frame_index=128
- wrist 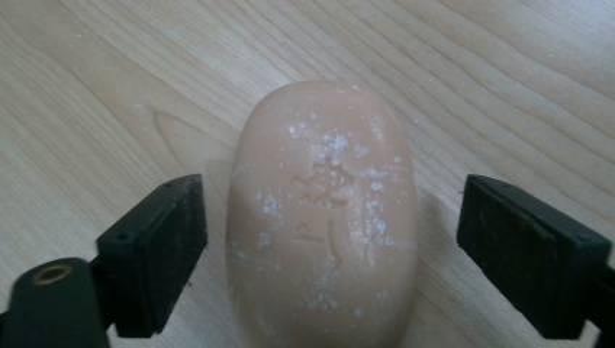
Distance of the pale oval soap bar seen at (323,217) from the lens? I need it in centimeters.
It's about 8.5 cm away.
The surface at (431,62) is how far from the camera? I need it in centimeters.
Around 12.3 cm.
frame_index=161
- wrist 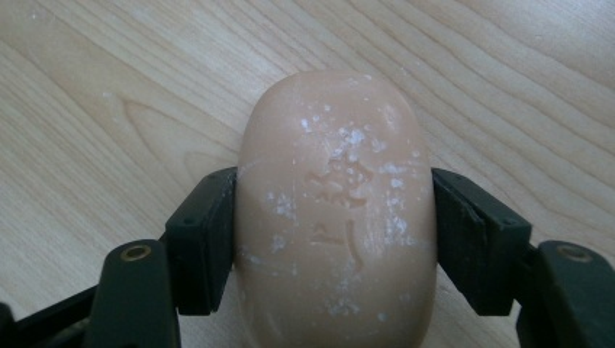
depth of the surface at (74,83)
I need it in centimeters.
Roughly 11.7 cm from the viewpoint.
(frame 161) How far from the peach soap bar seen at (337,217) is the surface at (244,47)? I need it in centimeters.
About 8.2 cm, straight-line.
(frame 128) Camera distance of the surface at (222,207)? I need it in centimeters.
It's roughly 11.6 cm from the lens.
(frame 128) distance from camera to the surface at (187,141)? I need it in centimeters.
Depth: 12.2 cm.
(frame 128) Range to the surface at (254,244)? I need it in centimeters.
Approximately 8.6 cm.
